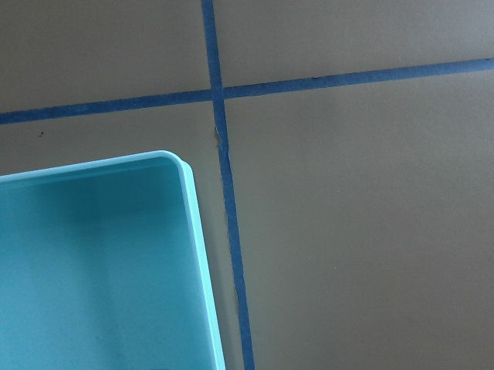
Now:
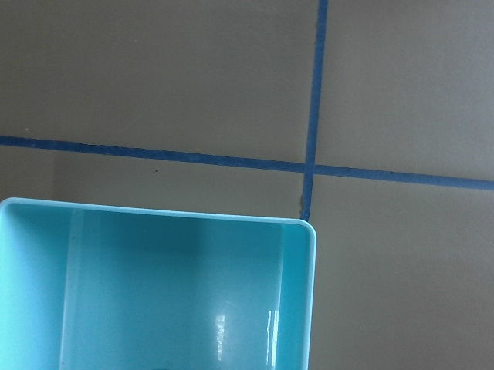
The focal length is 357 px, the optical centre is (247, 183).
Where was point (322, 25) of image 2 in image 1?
out of view
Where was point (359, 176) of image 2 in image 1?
[277, 91]
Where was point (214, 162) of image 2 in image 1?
[106, 109]
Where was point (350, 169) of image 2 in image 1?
[265, 85]
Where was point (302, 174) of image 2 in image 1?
[210, 102]
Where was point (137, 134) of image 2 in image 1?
[8, 95]
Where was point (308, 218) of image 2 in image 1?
[227, 151]
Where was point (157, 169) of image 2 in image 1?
[42, 132]
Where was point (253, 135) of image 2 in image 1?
[143, 67]
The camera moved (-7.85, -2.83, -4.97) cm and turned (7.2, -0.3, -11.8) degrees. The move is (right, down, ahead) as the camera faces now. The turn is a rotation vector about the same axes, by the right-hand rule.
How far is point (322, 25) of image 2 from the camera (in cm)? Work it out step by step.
Match in image 1: out of view, so can't triangulate
Depth ≈ 38.5 cm
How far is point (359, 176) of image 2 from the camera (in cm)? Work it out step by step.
Match in image 1: (277, 91)
Lens distortion: small
Without the rotation = (277, 91) rotated by (-7.2, 0.3, 11.8) degrees = (291, 145)
Disparity in x = 291 - 359 = -68 px
Pixels from centre = 291 - 247 = 44 px
Depth = (focal length * move right - pixels from centre * move ahead) / disparity = (357 * (-7.85) - 44 * (-4.97)) / (-68) = (-2802.45 - (-218.68)) / (-68) = -2583.77 / (-68) = 38.0 cm
